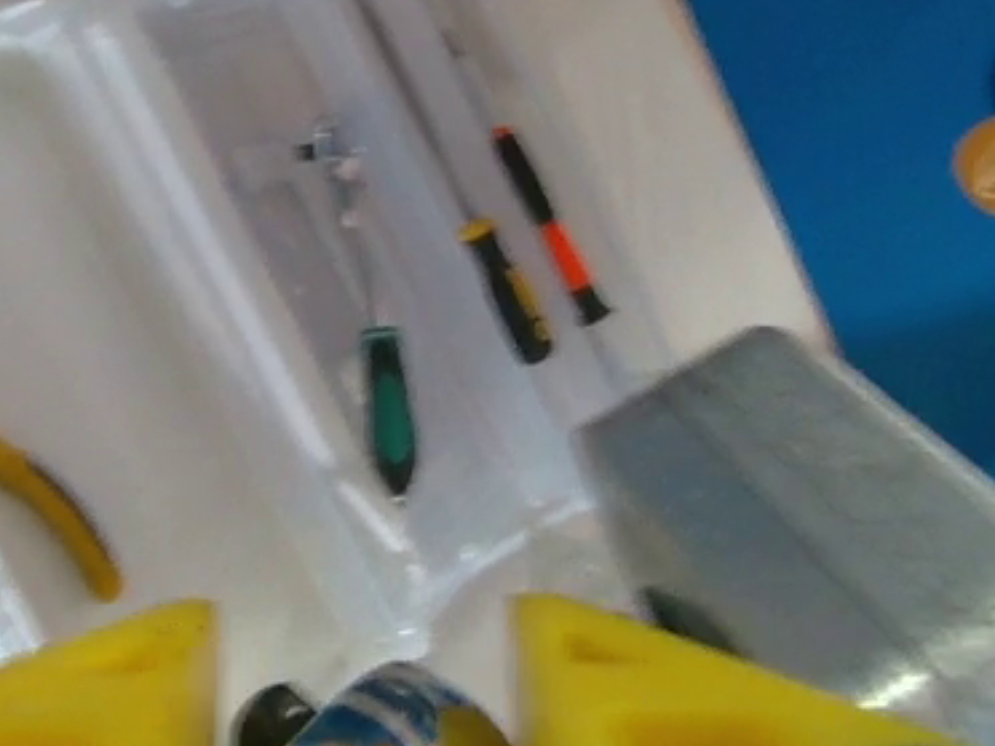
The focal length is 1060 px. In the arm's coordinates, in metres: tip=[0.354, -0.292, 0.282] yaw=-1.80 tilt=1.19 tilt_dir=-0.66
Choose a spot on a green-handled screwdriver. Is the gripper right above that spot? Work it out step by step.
Green-handled screwdriver: at (391, 442)
Where the gripper would land: (361, 651)
Offset right in the picture ≈ 0.193 m
Offset up in the picture ≈ 0.125 m
Picture right, in the arm's axes = (cos(yaw), sin(yaw)) = (cos(-1.80), sin(-1.80)) = (-0.227, -0.974)
Picture up, in the arm's axes = (-sin(yaw), cos(yaw)) = (0.974, -0.227)
Move = offset right × picture right + offset up × picture up = 0.193 × (-0.227, -0.974) + 0.125 × (0.974, -0.227) = (0.078, -0.216) m
Goal = tip + move = (0.354, -0.292) + (0.078, -0.216) = (0.432, -0.508) m
Length of the move = √(0.078² + (-0.216)²) = 0.230 m
Lined up (within 0.02 m)? 0.230 ≥ 0.02, so no
